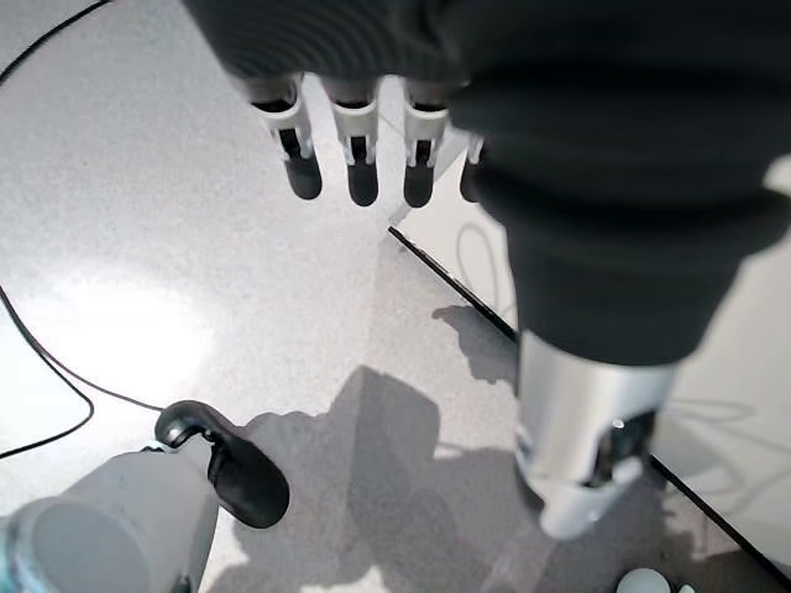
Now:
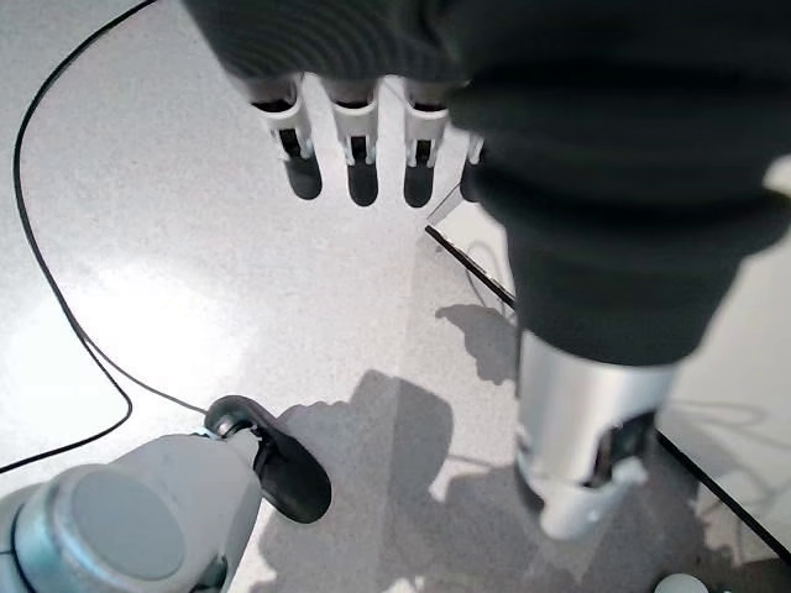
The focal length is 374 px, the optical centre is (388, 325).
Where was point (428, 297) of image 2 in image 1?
[391, 297]
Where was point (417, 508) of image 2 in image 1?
[378, 509]
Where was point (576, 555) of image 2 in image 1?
[539, 552]
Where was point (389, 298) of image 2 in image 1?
[351, 298]
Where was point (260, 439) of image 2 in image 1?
[212, 444]
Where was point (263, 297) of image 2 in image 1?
[220, 299]
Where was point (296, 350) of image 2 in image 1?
[253, 352]
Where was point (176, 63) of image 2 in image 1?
[130, 63]
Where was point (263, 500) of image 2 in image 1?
[220, 509]
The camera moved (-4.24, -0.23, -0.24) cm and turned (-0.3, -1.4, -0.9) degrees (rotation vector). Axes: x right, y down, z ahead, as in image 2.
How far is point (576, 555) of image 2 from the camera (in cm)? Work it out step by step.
In image 1: (539, 552)
Lens distortion: small
With the camera's turn undone = (539, 552) rotated by (0.3, 1.4, 0.9) degrees = (546, 554)
Disparity in x = 546 - 576 = -30 px
Pixels from centre = 546 - 388 = 158 px
Depth = (focal length * move right - pixels from centre * move ahead) / disparity = (374 * (-4.24) - 158 * (-0.24)) / (-30) = (-1585.76 - (-37.92)) / (-30) = -1547.84 / (-30) = 51.6 cm
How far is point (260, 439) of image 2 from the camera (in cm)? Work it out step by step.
In image 1: (212, 444)
Lens distortion: small
With the camera's turn undone = (212, 444) rotated by (0.3, 1.4, 0.9) degrees = (222, 438)
Disparity in x = 222 - 260 = -38 px
Pixels from centre = 222 - 388 = -166 px
Depth = (focal length * move right - pixels from centre * move ahead) / disparity = (374 * (-4.24) - (-166) * (-0.24)) / (-38) = (-1585.76 - 39.84) / (-38) = -1625.6 / (-38) = 42.8 cm
